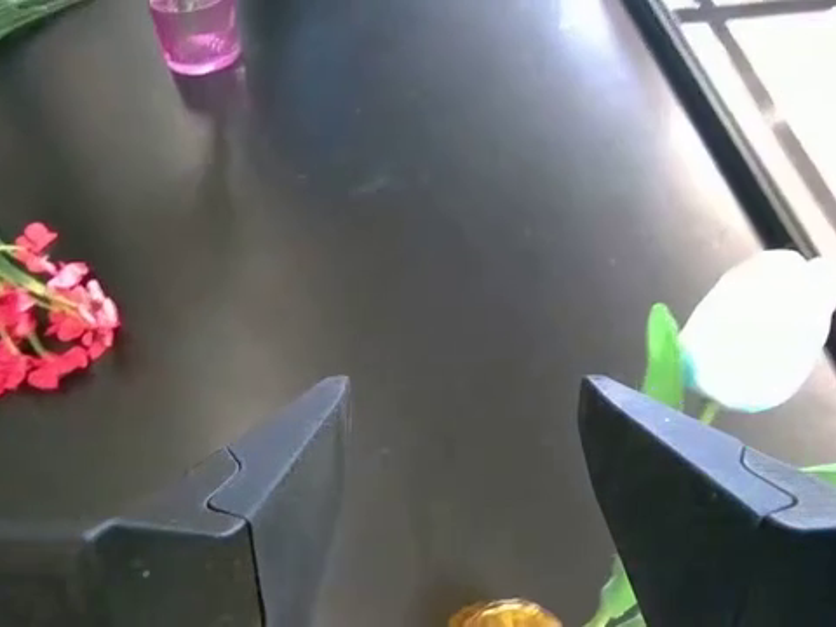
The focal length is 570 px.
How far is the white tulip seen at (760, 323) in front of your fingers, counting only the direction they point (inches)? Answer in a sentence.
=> Along the tool axis, the white tulip seen at (760, 323) sits beyond the tool tip by 1.8 in.
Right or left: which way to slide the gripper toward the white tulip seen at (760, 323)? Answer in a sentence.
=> The white tulip seen at (760, 323) lies to the gripper's right.
